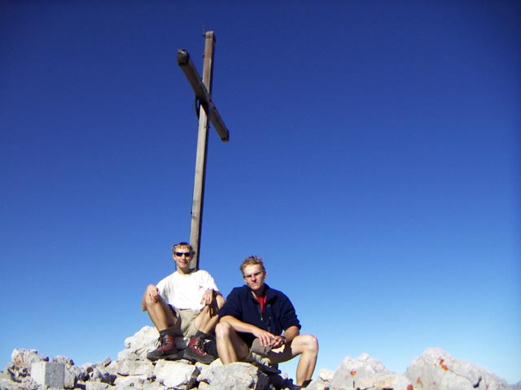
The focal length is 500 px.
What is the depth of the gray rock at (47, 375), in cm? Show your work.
Edge pixels: (30, 375), (65, 375)
True size ≈ 34.3 cm
Size in the image = 65 - 30 = 35 px
Distance = focal length * true size / size in the image = 500 * 34.3 / 35 = 490.0 cm
